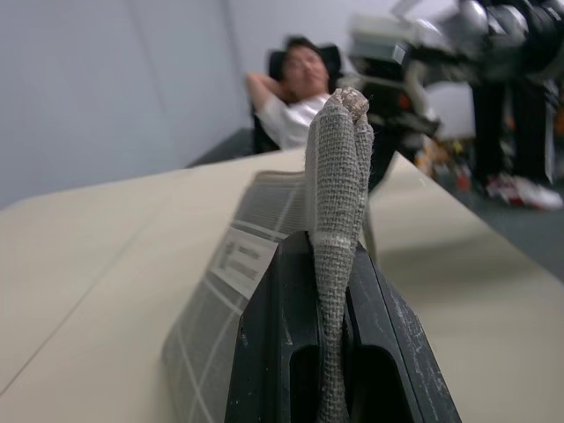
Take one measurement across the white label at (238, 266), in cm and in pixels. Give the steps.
Real size ≈ 2.9 cm
Edge pixels: (230, 284), (254, 235)
Size in pixels = √((254 - 230)² + (284 - 235)²) = 55 px
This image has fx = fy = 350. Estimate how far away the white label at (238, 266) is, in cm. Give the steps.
Depth = focal length × real size / size in pixels = 350 × 2.9 / 55 = 18.5 cm
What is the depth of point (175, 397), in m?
0.20
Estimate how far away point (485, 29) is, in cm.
24.8
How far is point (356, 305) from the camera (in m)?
0.06
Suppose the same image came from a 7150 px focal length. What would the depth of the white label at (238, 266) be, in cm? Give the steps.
Depth = focal length × real size / size in pixels = 7150 × 2.9 / 55 = 377.0 cm
